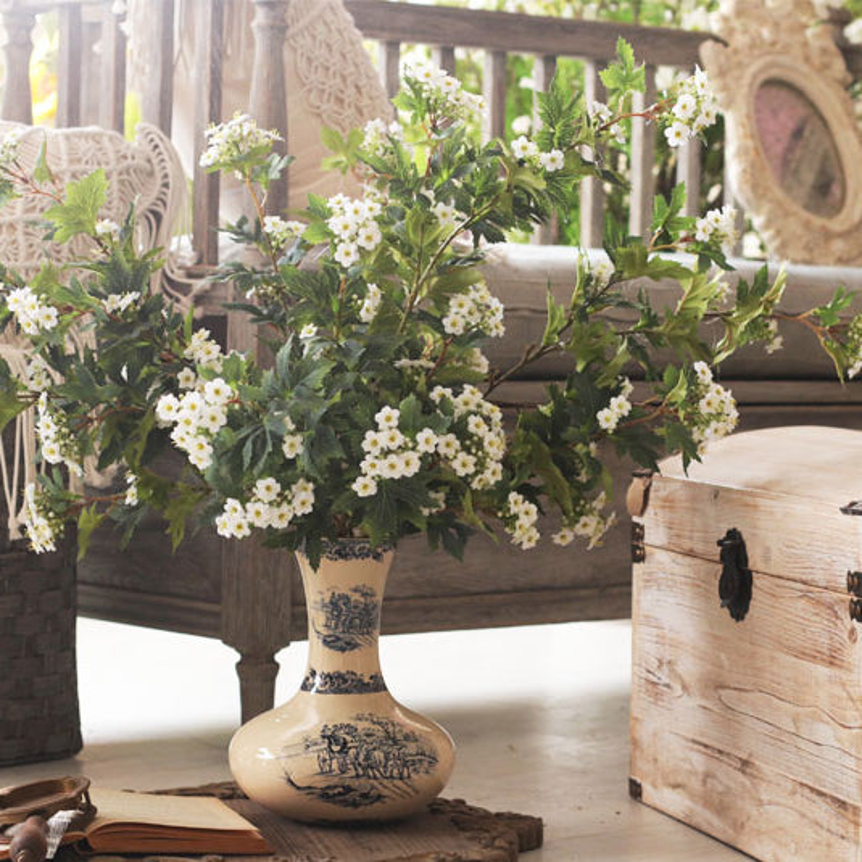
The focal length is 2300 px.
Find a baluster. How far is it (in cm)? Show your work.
Pixel: (542, 86)
Edges: (543, 55), (545, 244)
Apparent span = √((545 - 543)² + (244 - 55)²) = 189 px
Actual span ≈ 31.5 cm
Depth = focal length × actual span / apparent span = 2300 × 31.5 / 189 = 383.3 cm
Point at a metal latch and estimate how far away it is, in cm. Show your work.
Pixel: (735, 576)
Edges: (732, 529), (738, 621)
Apparent span = √((738 - 732)² + (621 - 529)²) = 92 px
Actual span ≈ 9.3 cm
Depth = focal length × actual span / apparent span = 2300 × 9.3 / 92 = 232.5 cm
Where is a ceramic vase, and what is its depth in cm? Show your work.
Pixel: (343, 711)
Edges: (340, 820), (347, 540)
Apparent span = √((347 - 340)² + (820 - 540)²) = 280 px
Actual span ≈ 27.6 cm
Depth = focal length × actual span / apparent span = 2300 × 27.6 / 280 = 226.7 cm
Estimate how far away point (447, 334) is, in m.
2.205
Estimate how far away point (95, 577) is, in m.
2.892
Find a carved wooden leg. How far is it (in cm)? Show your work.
Pixel: (255, 617)
Edges: (253, 540), (258, 714)
Apparent span = √((258 - 253)² + (714 - 540)²) = 174 px
Actual span ≈ 20.2 cm
Depth = focal length × actual span / apparent span = 2300 × 20.2 / 174 = 267.0 cm
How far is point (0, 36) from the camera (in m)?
3.225
